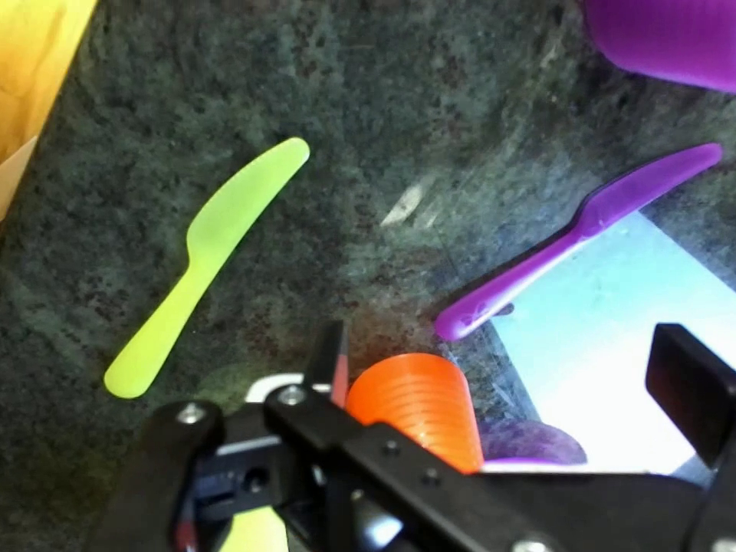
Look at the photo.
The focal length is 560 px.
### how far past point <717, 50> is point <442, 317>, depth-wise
5.3 inches.

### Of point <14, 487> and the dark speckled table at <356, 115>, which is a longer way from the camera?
Point <14, 487>.

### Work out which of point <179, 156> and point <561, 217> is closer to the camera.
Point <179, 156>.

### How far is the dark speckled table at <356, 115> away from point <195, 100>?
2.7 inches.

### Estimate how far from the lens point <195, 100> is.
9.4 inches.

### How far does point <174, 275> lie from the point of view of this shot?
11.2 inches.

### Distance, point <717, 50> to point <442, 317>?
7.1 inches.

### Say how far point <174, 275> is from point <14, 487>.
7.3 inches.

